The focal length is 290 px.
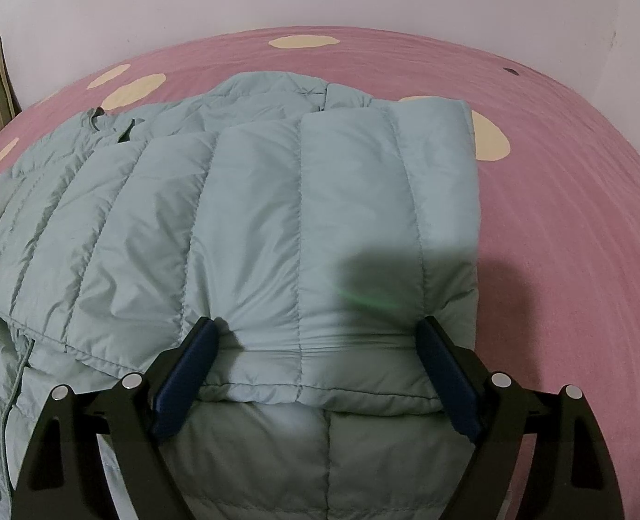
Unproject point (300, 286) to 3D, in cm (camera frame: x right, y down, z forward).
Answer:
(-0.7, 1.0, 10.5)

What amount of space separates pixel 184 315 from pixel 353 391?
2.70 inches

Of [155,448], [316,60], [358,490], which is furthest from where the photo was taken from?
[316,60]

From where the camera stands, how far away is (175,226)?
0.392ft

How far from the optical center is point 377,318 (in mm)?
102

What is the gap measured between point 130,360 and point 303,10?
0.62m

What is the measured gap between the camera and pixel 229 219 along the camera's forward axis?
0.12 meters

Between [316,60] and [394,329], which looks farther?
[316,60]

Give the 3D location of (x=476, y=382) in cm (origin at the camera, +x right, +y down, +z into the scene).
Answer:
(4.5, 3.6, 6.9)

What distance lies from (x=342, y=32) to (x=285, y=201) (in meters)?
0.45

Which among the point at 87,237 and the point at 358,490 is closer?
the point at 358,490

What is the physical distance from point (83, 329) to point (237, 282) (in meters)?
0.07

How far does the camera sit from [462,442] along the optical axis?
0.08 meters

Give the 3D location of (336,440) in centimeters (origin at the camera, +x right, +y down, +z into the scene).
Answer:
(0.6, 6.4, 8.7)

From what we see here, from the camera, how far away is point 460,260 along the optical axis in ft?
0.36

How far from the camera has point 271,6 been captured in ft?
1.30

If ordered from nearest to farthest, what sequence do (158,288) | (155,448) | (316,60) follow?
(155,448), (158,288), (316,60)

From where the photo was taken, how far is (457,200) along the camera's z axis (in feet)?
0.40

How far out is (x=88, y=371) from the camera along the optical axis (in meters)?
0.08

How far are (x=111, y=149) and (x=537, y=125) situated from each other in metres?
0.42

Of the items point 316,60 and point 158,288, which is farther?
point 316,60

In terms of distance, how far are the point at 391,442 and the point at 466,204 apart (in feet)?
0.35

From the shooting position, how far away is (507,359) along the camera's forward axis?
4.21 inches
